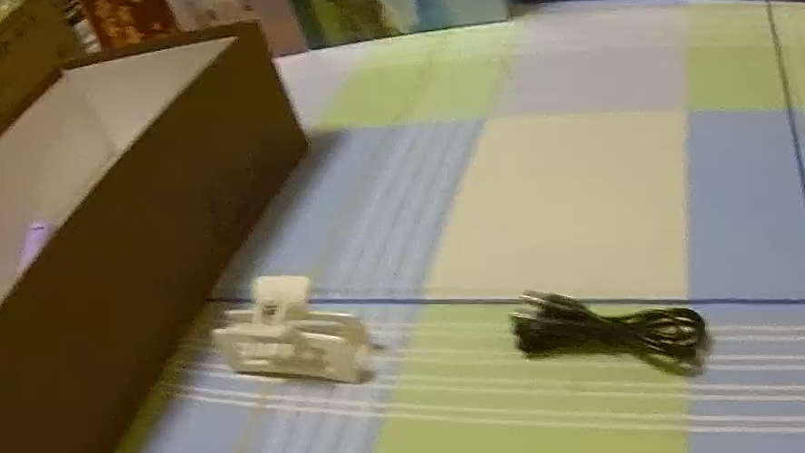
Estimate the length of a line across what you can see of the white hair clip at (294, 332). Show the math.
Real size ~ 5.6 cm
Edge pixels: (290, 378), (300, 276)
Size in the image = sqrt((300 - 290)**2 + (378 - 276)**2) = 102 px
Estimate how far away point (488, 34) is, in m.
0.568
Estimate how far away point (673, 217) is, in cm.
37.5
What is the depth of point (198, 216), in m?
0.409
